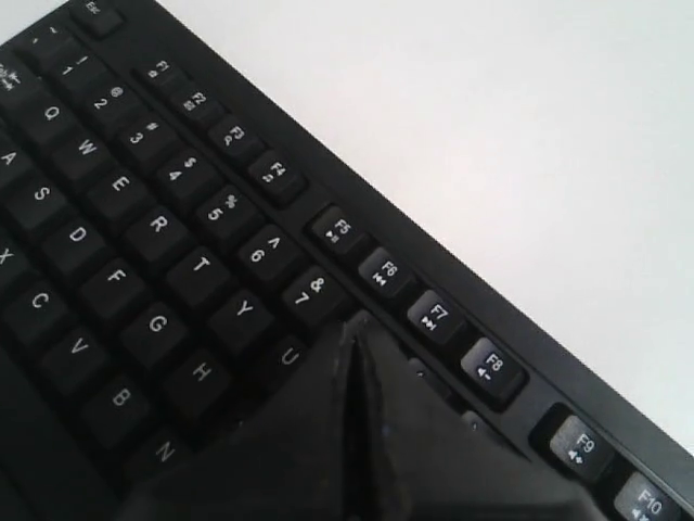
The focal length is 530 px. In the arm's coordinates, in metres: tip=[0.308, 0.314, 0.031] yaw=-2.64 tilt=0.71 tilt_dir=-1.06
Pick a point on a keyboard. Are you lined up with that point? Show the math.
Keyboard: at (187, 238)
Where the gripper would land, going straight down: (350, 396)
Offset right in the picture ~ -0.049 m
Offset up in the picture ~ 0.044 m
Picture right, in the arm's axes = (cos(yaw), sin(yaw)) = (cos(-2.64), sin(-2.64)) = (-0.877, -0.481)
Picture up, in the arm's axes = (-sin(yaw), cos(yaw)) = (0.481, -0.877)
Move = offset right * picture right + offset up * picture up = -0.049 * (-0.877, -0.481) + 0.044 * (0.481, -0.877) = (0.064, -0.015) m
Target = tip + move = (0.308, 0.314) + (0.064, -0.015) = (0.372, 0.299) m
Length of the move = sqrt(0.064**2 + (-0.015)**2) = 0.066 m
Lined up (within 0.02 m)? 0.066 >= 0.02, so no
